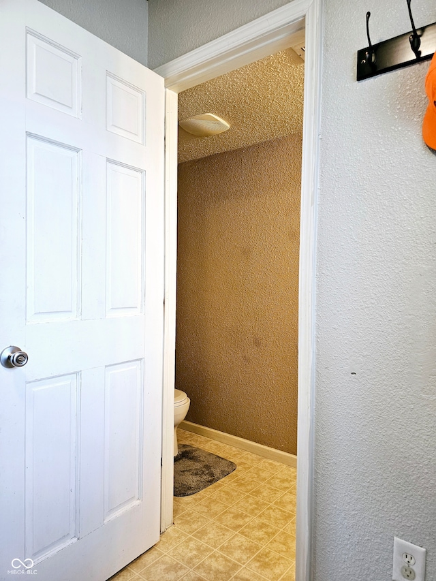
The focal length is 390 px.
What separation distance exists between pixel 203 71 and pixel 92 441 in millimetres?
1569

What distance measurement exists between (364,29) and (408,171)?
47cm

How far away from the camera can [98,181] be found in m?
1.46

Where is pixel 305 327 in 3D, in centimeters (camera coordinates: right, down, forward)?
(29, 12, 128)

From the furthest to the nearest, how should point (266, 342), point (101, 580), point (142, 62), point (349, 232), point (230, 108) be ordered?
point (266, 342)
point (230, 108)
point (142, 62)
point (101, 580)
point (349, 232)

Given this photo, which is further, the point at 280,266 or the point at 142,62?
the point at 280,266

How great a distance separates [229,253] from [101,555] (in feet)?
6.86

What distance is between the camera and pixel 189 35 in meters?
1.65

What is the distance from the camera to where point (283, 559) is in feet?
5.54

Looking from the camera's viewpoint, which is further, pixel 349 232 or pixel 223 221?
pixel 223 221

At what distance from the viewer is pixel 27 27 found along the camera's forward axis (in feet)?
4.07

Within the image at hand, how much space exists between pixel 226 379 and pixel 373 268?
2.06 metres

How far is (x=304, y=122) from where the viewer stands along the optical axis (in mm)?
1302

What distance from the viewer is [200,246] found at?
10.6ft

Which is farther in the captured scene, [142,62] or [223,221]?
[223,221]

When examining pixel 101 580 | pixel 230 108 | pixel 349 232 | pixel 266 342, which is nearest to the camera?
pixel 349 232

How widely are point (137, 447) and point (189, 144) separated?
2191 mm

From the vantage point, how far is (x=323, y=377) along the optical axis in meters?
1.25

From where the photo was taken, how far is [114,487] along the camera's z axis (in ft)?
5.06

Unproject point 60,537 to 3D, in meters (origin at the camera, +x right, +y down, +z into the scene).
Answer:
(-0.55, 0.87, 1.36)

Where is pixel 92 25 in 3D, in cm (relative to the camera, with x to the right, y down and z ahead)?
(-52, -110, 160)

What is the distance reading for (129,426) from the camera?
160cm

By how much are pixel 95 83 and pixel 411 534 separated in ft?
5.91
